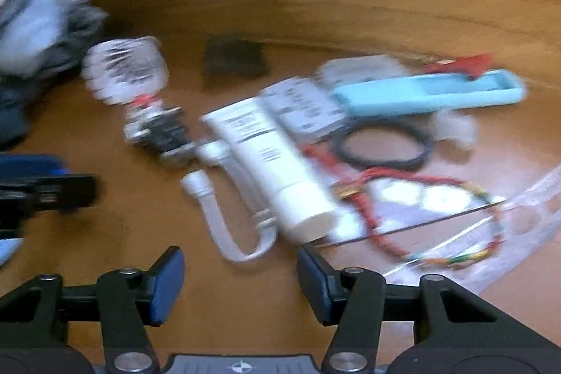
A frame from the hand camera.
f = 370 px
Planning a pinch grasp on the white squeeze tube near (273, 164): how wide is it? (Unit: centimeters)
~3.4 cm
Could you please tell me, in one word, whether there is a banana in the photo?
No
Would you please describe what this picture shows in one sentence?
A robot gripper with dark fingers is in front of a brown wooden surface scattered with small items, including a white squeeze tube, a short white cable, a light blue object, a black ring and a colourful braided band.
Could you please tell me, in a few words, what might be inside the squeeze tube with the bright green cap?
The tube's cap is white, not green.
